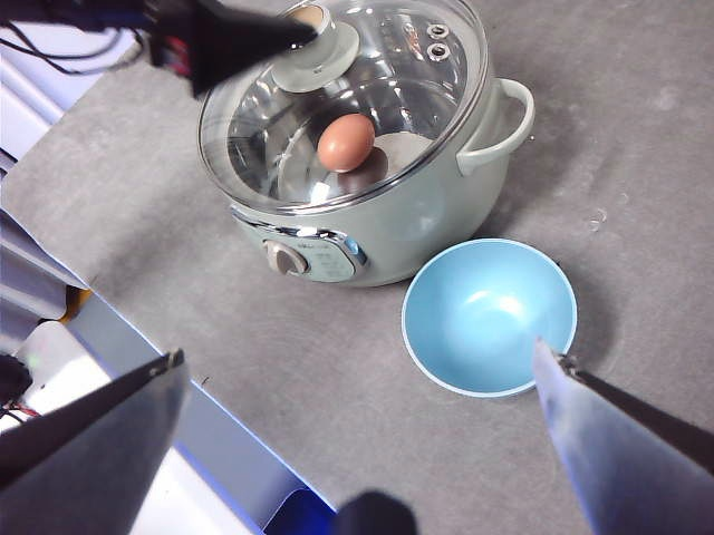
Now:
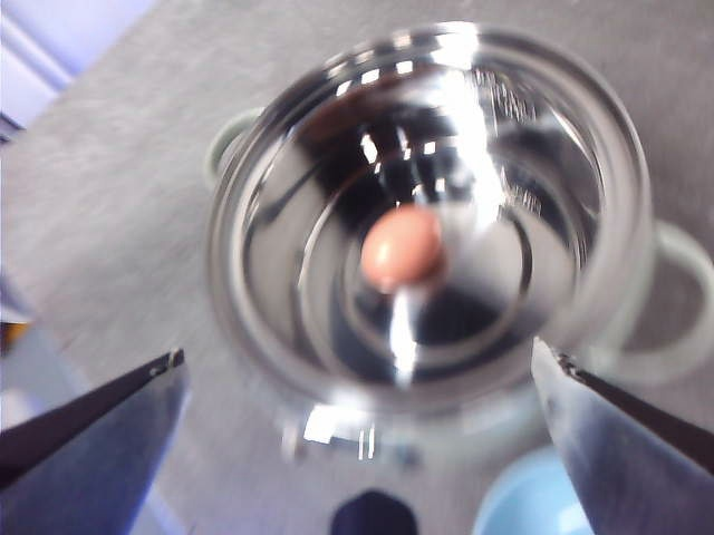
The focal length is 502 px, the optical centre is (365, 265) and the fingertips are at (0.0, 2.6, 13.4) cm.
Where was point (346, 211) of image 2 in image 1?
[311, 133]
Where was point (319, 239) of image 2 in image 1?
[293, 151]
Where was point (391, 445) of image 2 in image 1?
[341, 234]
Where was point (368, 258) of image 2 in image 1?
[325, 148]
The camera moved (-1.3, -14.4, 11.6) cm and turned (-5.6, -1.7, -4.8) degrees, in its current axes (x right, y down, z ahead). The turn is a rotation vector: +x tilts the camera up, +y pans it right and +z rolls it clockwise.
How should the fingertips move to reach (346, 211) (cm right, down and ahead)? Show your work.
In image 1: (311, 133)
Lens distortion: small
Without the rotation = (311, 133) rotated by (5.6, 1.7, 4.8) degrees = (338, 76)
Shift in y = 76 - 211 = -135 px
Pixels from centre = 76 - 265 = -189 px
Depth = (focal length * move down - pixels from centre * move ahead) / shift = (502 * (-14.4) - (-189) * 11.6) / (-135) = (-7228.8 - (-2192.4)) / (-135) = -5036.4 / (-135) = 37.3 cm
Right of the camera = (x - centre x) * depth / focal length = (346 - 365) * 37.3 / 502 = -1.4 cm
Down from the camera = (y - centre y) * depth / focal length = (211 - 265) * 37.3 / 502 = -4.0 cm
Offset = (right, down, depth) - fingertips = (-1.4, -4.0, 37.3) - (0.0, 2.6, 13.4) = (-1.4, -6.6, 23.9) cm
Would closing now pinch that exact spot? no
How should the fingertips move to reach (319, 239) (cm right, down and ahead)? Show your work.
In image 1: (293, 151)
Lens distortion: small
Without the rotation = (293, 151) rotated by (5.6, 1.7, 4.8) degrees = (318, 93)
Shift in y = 93 - 239 = -146 px
Pixels from centre = 93 - 265 = -172 px
Depth = (focal length * move down - pixels from centre * move ahead) / shift = (502 * (-14.4) - (-172) * 11.6) / (-146) = (-7228.8 - (-1995.2)) / (-146) = -5233.6 / (-146) = 35.8 cm
Right of the camera = (x - centre x) * depth / focal length = (319 - 365) * 35.8 / 502 = -3.3 cm
Down from the camera = (y - centre y) * depth / focal length = (239 - 265) * 35.8 / 502 = -1.9 cm
Offset = (right, down, depth) - fingertips = (-3.3, -1.9, 35.8) - (0.0, 2.6, 13.4) = (-3.3, -4.5, 22.4) cm
Would closing now pinch that exact spot? no
